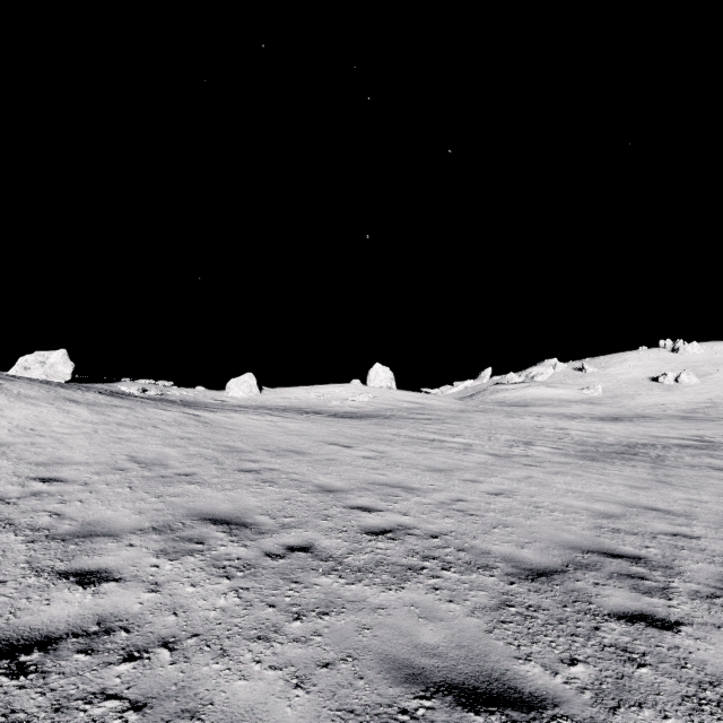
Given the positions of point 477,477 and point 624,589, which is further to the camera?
point 477,477

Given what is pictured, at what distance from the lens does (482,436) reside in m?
18.3

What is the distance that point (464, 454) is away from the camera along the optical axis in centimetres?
1345

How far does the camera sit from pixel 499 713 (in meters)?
2.49

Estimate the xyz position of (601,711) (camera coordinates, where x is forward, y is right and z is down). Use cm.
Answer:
(256, 170, 247)

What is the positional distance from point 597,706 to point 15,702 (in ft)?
13.0

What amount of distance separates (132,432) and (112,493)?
6.04 m

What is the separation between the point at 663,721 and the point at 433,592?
2.00 meters

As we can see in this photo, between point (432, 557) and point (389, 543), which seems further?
point (389, 543)

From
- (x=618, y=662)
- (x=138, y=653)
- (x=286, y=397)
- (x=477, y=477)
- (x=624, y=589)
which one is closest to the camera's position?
(x=138, y=653)

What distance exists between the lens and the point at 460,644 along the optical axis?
3.18 m

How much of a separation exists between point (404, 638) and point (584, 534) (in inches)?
185

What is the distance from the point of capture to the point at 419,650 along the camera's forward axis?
307 centimetres

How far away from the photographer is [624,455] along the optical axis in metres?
16.0

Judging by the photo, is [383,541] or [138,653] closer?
[138,653]

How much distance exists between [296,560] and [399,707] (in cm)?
233

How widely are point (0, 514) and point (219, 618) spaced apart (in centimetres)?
420

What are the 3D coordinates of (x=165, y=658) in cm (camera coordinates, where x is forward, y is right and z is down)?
(280, -152, 230)

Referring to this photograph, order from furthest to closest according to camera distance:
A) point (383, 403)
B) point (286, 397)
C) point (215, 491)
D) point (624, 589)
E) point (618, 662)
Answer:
point (286, 397) → point (383, 403) → point (215, 491) → point (624, 589) → point (618, 662)

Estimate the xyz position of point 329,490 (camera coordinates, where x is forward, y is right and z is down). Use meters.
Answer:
(7.62, -0.68, 2.73)

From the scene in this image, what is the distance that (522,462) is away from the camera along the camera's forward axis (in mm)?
12875

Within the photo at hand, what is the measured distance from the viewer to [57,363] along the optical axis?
25.1 m

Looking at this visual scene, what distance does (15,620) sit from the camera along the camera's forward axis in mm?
3070
